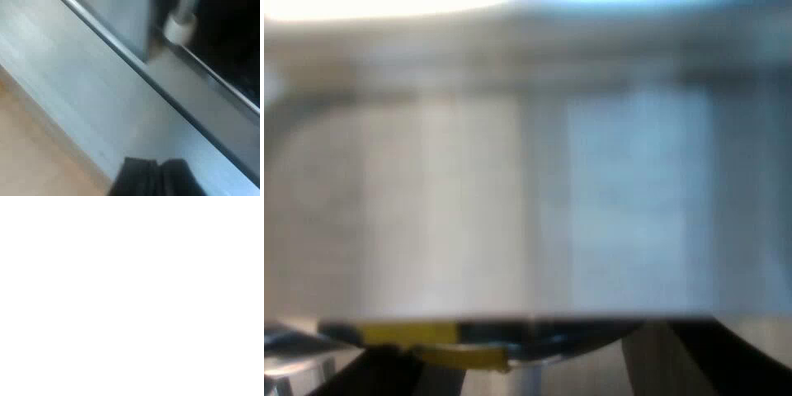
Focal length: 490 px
If you measured straight from the spot at (x=206, y=105) to the spot at (x=116, y=79) with a ruler, what would you get? Roughly is fine.
Close to 5 centimetres.
Checking: how far is the spot at (x=122, y=141) from my camera right now? Roughly is fine.
It's 26 centimetres away.
i need the depth for the spot at (x=58, y=21)
Roughly is fine.
Estimated at 28 centimetres.
how far away is the spot at (x=195, y=55) from the camera in this shot
Roughly is fine.
That's 27 centimetres.
What's the depth to the spot at (x=116, y=79)? Roughly is fine.
Close to 27 centimetres.
how far away is the spot at (x=206, y=105) from the camera in this shot
Roughly is fine.
About 27 centimetres from the camera.
